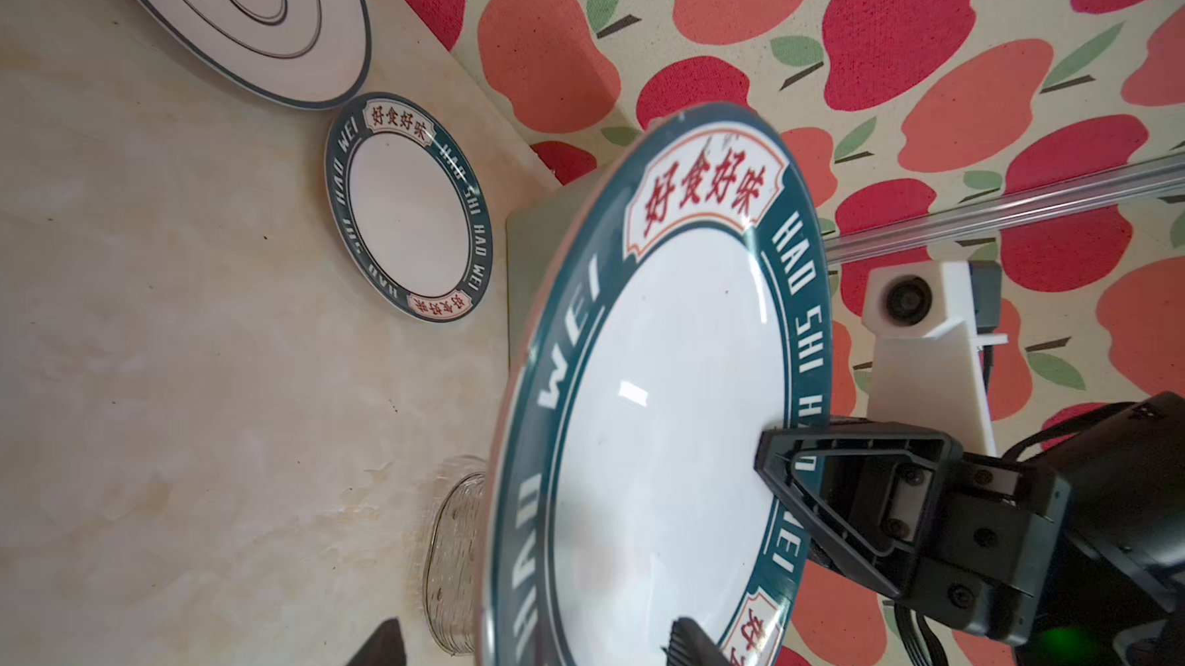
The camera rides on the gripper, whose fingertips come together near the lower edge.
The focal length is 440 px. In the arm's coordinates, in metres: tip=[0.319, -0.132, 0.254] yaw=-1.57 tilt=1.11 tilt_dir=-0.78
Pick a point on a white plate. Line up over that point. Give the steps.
White plate: pixel (291, 47)
Where the gripper would land: (535, 641)
Offset right in the image ≈ 0.028 m (measured parallel to the ground, though from here the point appears left of the landing spot)
Offset up in the image ≈ 0.319 m
Image right, in the arm's axes = (cos(yaw), sin(yaw)) = (cos(-1.57), sin(-1.57)) = (0.001, -1.000)
Image up, in the arm's axes = (-sin(yaw), cos(yaw)) = (1.000, 0.001)
Move = offset right · image right + offset up · image up = 0.028 · (0.001, -1.000) + 0.319 · (1.000, 0.001) = (0.319, -0.028) m
Target = tip + move = (0.319, -0.132) + (0.319, -0.028) = (0.638, -0.160) m
Distance to move = √(0.319² + (-0.028)²) = 0.320 m
Lined up before the move (within 0.02 m)? 0.320 ≥ 0.02, so no
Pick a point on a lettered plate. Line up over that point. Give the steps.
Lettered plate: pixel (405, 196)
Where the gripper would land: (535, 641)
Offset right in the image ≈ 0.139 m (measured parallel to the ground, though from here the point appears left of the landing spot)
Offset up in the image ≈ 0.273 m
Image right, in the arm's axes = (cos(yaw), sin(yaw)) = (cos(-1.57), sin(-1.57)) = (0.001, -1.000)
Image up, in the arm's axes = (-sin(yaw), cos(yaw)) = (1.000, 0.001)
Move = offset right · image right + offset up · image up = 0.139 · (0.001, -1.000) + 0.273 · (1.000, 0.001) = (0.273, -0.139) m
Target = tip + move = (0.319, -0.132) + (0.273, -0.139) = (0.592, -0.271) m
Distance to move = √(0.273² + (-0.139)²) = 0.306 m
Lined up before the move (within 0.02 m)? 0.306 ≥ 0.02, so no
